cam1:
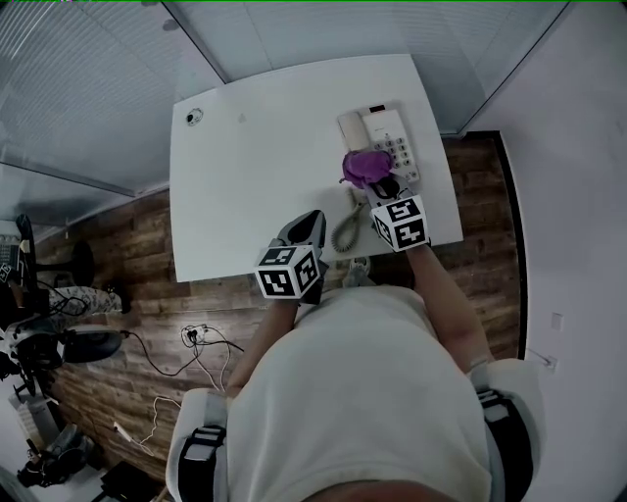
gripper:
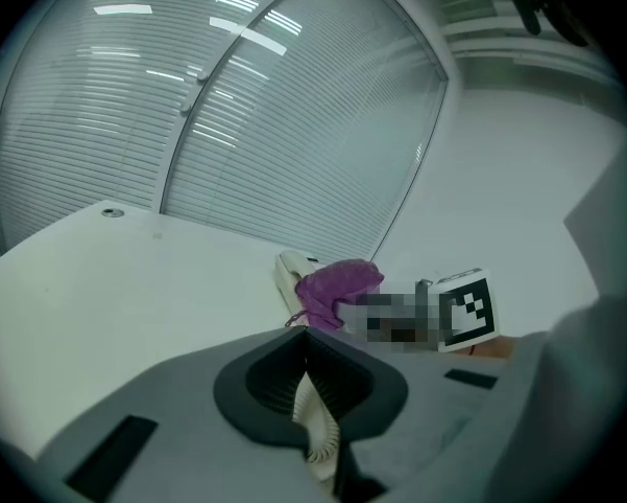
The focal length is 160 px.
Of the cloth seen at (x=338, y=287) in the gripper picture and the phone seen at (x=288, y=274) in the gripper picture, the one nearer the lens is the cloth.
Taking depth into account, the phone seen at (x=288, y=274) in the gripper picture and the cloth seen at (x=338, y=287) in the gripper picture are 126 mm apart.
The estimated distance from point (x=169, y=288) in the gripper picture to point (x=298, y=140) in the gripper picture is 583 mm.
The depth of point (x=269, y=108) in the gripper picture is 401 mm.
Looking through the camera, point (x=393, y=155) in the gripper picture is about 723 mm away.
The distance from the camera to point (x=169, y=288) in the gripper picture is 208 mm.
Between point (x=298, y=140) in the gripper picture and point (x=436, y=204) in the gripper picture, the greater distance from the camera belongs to point (x=436, y=204) in the gripper picture.
